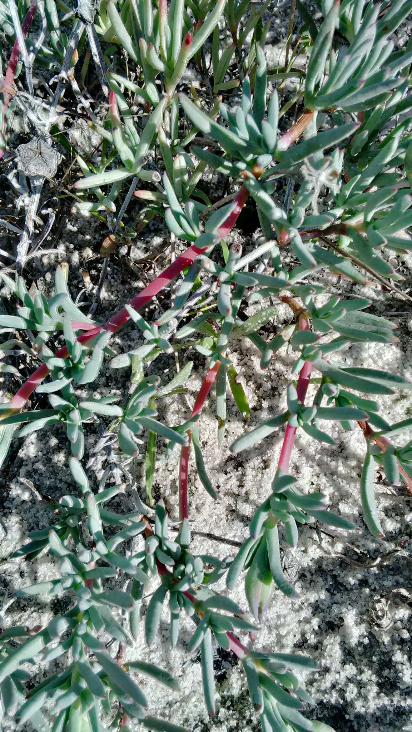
Where along the depth axis is the reddish-pink stem segment at (111, 321), counting from the camera? No need to be exact.
The reddish-pink stem segment at (111, 321) sits 33 cm from the camera.
